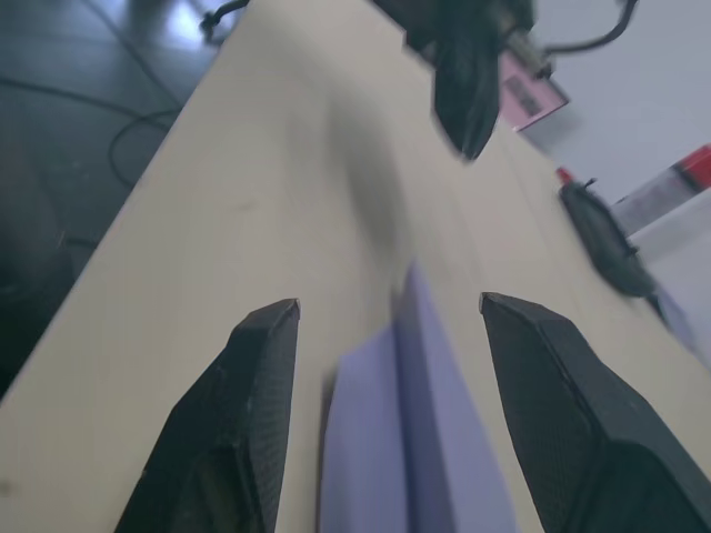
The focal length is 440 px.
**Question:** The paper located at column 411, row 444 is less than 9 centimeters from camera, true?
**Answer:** No

